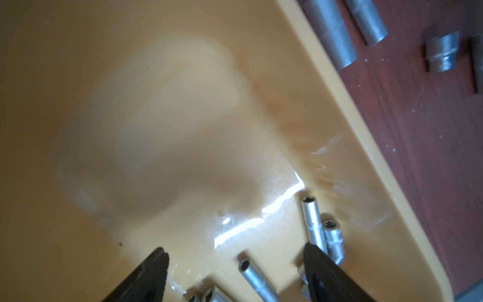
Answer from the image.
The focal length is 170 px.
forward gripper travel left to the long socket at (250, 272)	17 millimetres.
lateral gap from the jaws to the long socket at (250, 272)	Right: 10 millimetres.
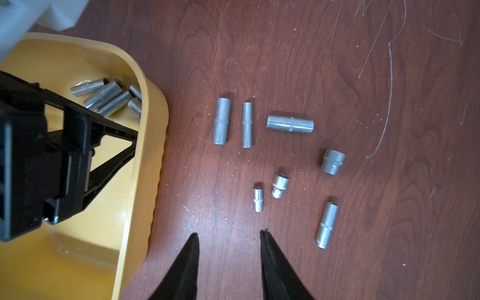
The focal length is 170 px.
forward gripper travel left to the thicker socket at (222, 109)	118 millimetres.
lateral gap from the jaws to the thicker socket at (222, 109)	Left: 14 millimetres.
